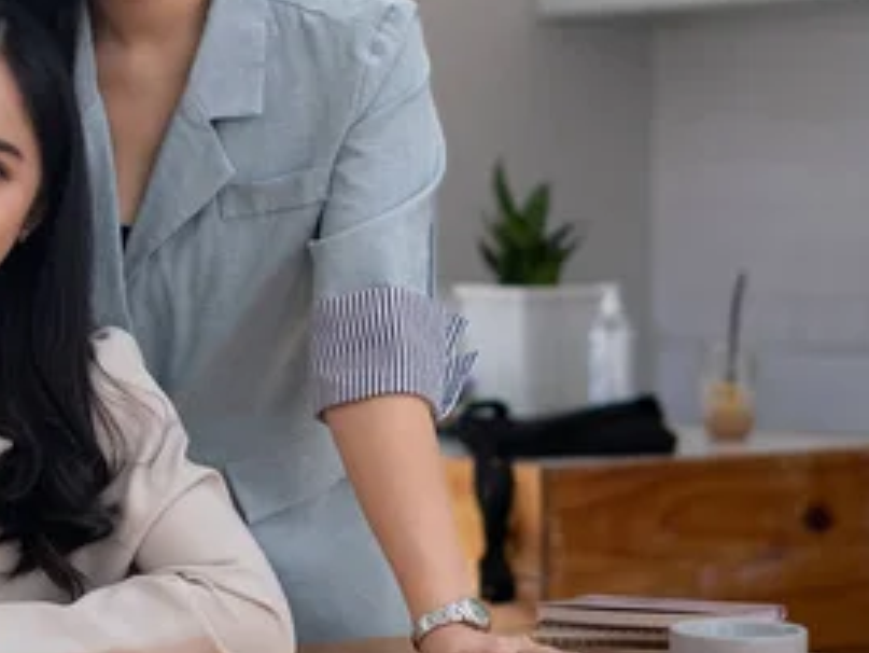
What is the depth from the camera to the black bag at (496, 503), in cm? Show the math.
Edge pixels: (443, 433), (675, 434)
True size parallel to the image plane ~ 33.5 cm
Size in pixels = sqrt((675 - 443)**2 + (434 - 433)**2) = 232 px
Focal length ~ 2610 px
Depth = focal length * true size / size in pixels = 2610 * 33.5 / 232 = 376.9 cm
